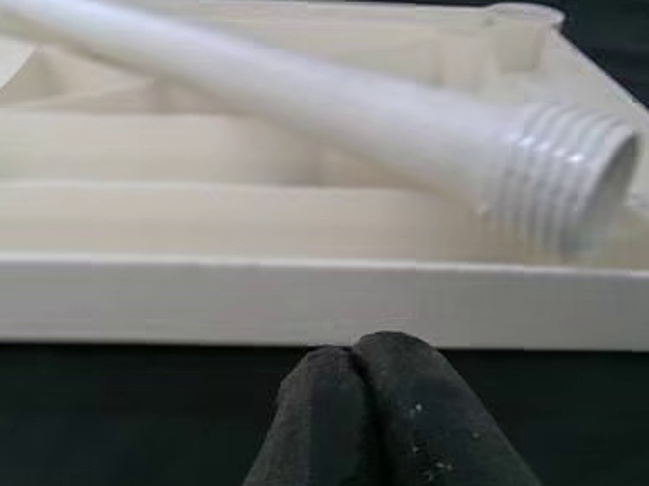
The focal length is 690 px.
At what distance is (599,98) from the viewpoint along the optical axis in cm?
32.9

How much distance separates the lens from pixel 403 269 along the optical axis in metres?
0.190

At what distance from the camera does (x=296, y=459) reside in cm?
6.8

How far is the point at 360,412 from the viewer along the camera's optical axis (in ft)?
0.249

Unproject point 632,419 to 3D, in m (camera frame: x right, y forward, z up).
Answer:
(0.088, 0.193, -0.051)

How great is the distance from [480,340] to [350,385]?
13.3 centimetres

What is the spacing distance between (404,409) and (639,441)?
14.2 centimetres

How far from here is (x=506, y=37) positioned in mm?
396

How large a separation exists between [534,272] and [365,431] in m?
0.128

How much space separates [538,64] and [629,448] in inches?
10.62

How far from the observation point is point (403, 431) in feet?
0.233

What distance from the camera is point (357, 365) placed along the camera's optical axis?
0.290ft

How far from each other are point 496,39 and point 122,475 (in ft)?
1.046

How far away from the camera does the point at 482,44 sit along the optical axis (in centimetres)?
39.4

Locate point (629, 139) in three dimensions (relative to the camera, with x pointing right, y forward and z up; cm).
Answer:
(7.7, 17.6, 2.6)

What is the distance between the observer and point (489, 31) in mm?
395

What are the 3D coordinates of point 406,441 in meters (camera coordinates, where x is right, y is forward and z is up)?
(0.008, 0.070, -0.021)
